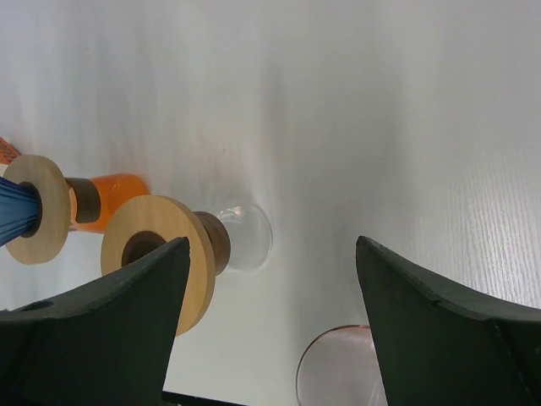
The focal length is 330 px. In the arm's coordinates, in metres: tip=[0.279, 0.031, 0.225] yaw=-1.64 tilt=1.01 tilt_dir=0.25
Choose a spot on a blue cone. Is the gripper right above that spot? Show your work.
Blue cone: at (15, 212)
Going straight down, the gripper lands at: (366, 229)
Gap right in the image ≈ -0.297 m
Gap up in the image ≈ 0.020 m
Image right, in the arm's axes = (cos(yaw), sin(yaw)) = (cos(-1.64), sin(-1.64)) = (-0.069, -0.998)
Image up, in the arm's axes = (-sin(yaw), cos(yaw)) = (0.998, -0.069)
Move = gap right * image right + gap up * image up = -0.297 * (-0.069, -0.998) + 0.020 * (0.998, -0.069) = (0.040, 0.295) m
Target = tip + move = (0.279, 0.031) + (0.040, 0.295) = (0.319, 0.326) m
Distance to move = sqrt(0.040^2 + 0.295^2) = 0.298 m
Lined up (within 0.02 m)? 0.298 >= 0.02, so no
